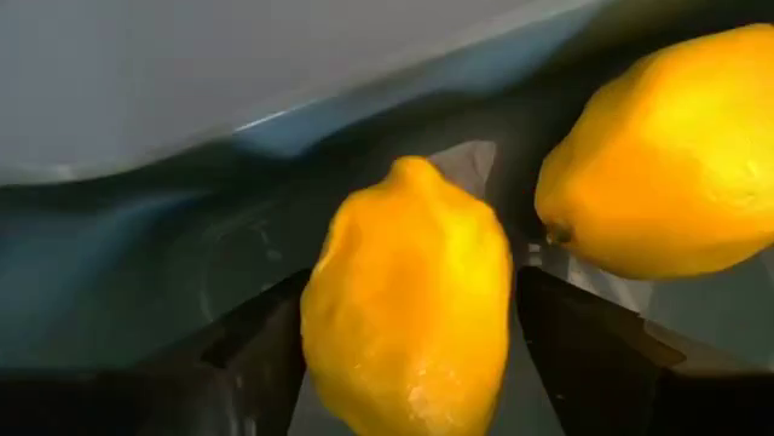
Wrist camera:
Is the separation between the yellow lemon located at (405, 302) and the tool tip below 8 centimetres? yes
